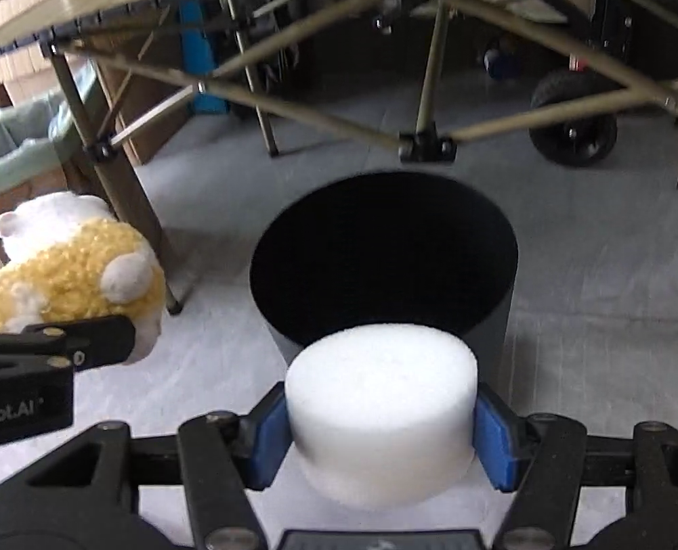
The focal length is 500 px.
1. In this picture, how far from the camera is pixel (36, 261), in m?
Close to 0.176 m.
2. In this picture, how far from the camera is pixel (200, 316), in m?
Close to 0.766 m.
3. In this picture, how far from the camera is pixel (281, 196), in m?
Close to 0.939 m.
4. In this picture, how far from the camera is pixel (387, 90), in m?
Close to 1.170 m.
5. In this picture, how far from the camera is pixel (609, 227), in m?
Close to 0.741 m.
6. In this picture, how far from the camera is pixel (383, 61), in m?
Close to 1.307 m.
